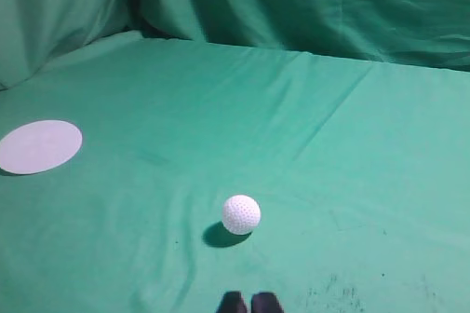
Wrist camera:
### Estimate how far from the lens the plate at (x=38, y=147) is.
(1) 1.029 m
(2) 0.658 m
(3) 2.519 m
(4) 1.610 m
2

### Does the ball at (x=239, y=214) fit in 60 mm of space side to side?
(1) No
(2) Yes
2

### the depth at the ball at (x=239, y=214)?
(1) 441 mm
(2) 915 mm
1

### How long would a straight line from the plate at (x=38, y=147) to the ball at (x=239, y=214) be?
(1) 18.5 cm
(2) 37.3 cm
2

